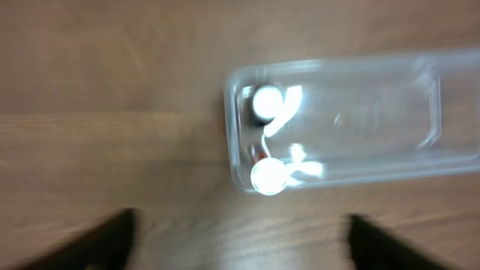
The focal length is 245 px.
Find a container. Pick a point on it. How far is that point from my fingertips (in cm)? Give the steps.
Where the fingertips would meet: at (238, 222), depth ≈ 9.5 cm
Container: at (375, 120), depth ≈ 35.4 cm
Ahead = object depth - fingertip depth = 35.4 - 9.5 = 25.9 cm
Right of the fingertips ≈ 19.7 cm
Down from the fingertips ≈ -5.6 cm
Straight-line distance = √(ahead² + right² + down²) = √(25.9² + 19.7² + (-5.6)²) = 33.0 cm
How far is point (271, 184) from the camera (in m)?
0.216
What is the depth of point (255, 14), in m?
0.343
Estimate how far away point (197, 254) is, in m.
0.360
